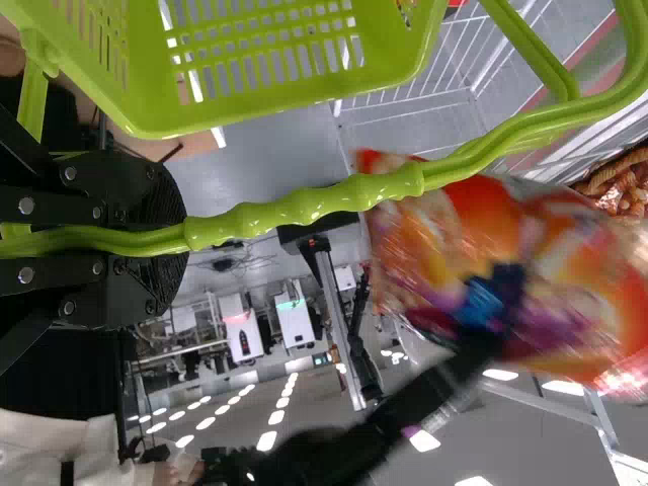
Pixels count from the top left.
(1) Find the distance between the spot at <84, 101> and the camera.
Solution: It's about 46.0 inches away.
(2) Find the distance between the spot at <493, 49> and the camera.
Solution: It's about 24.5 inches away.
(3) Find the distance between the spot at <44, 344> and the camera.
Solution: It's about 41.8 inches away.
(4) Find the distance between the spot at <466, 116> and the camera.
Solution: It's about 28.5 inches away.
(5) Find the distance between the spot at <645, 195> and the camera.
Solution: It's about 12.5 inches away.
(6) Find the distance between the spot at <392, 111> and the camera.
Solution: It's about 28.7 inches away.
